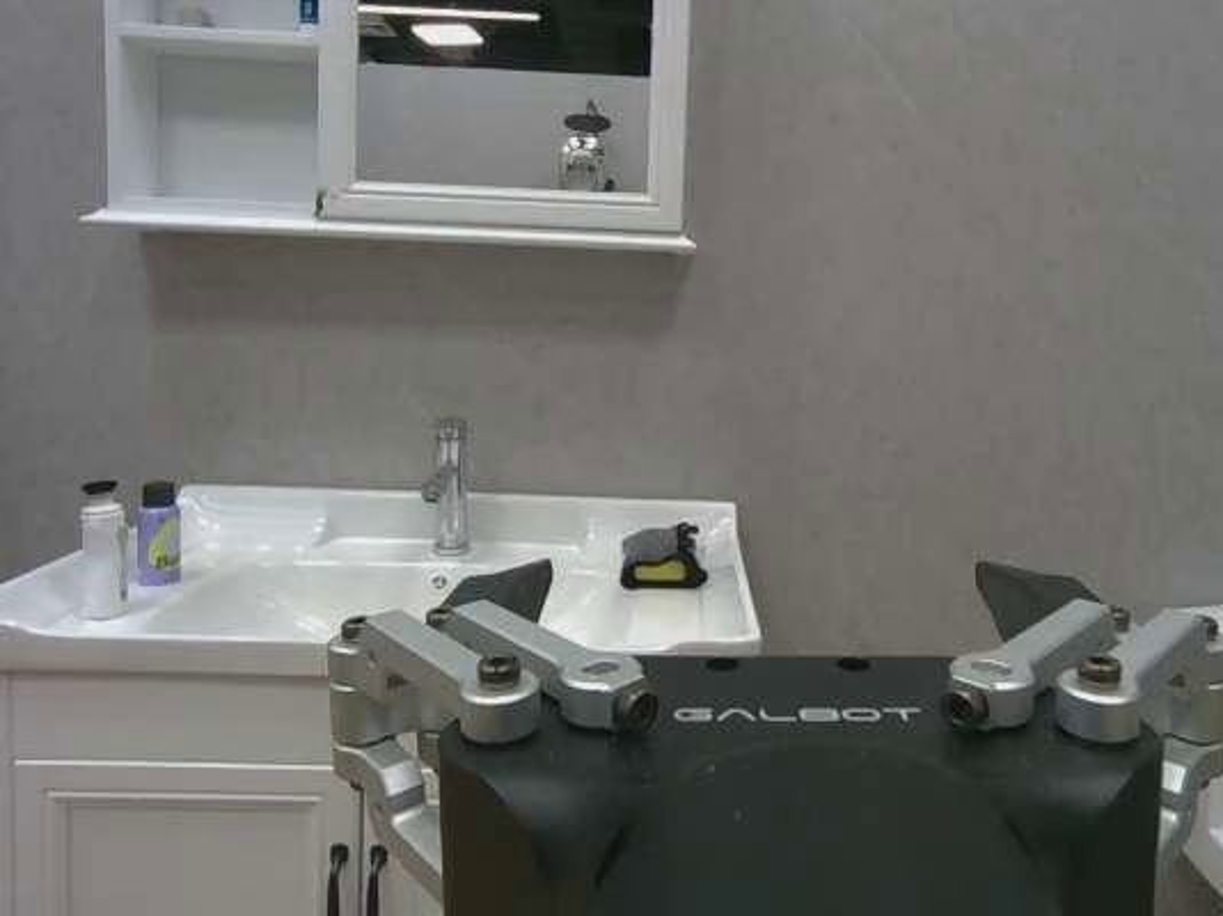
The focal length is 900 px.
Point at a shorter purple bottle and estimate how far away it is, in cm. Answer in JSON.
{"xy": [154, 537], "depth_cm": 104.4}
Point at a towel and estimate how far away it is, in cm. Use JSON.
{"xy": [663, 559], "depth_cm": 113.7}
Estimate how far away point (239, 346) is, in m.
1.277
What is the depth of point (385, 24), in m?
1.160
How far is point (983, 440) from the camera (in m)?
1.354
